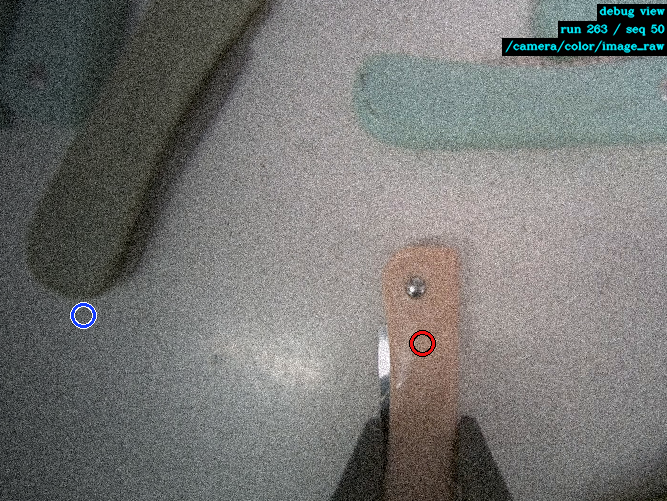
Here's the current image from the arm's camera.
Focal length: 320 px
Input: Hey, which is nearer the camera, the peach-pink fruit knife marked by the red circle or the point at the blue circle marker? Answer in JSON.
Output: {"estimate": "peach-pink fruit knife marked by the red circle"}
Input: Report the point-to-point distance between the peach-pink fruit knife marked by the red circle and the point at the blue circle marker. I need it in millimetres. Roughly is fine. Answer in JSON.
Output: {"estimate_mm": 100}
